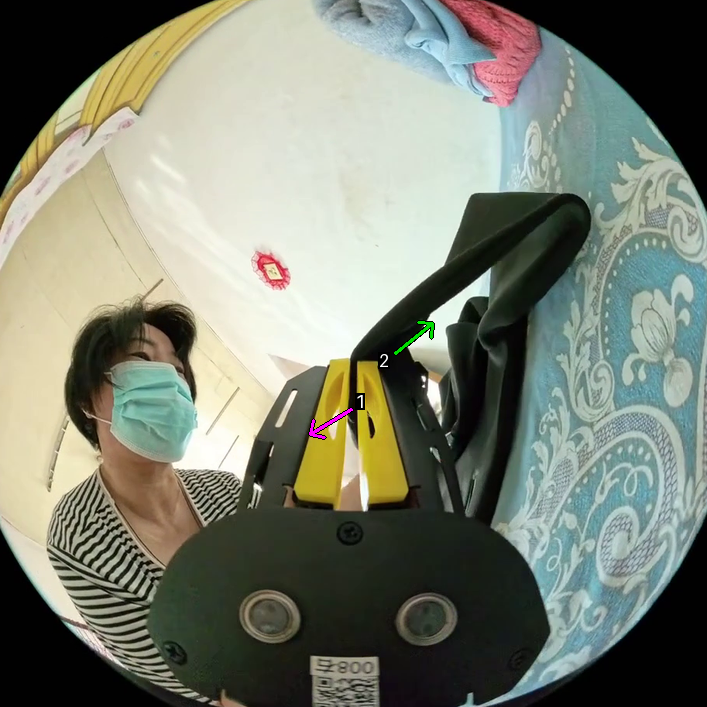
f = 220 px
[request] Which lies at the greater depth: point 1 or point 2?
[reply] point 2
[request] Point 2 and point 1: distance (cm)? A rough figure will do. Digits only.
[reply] 110
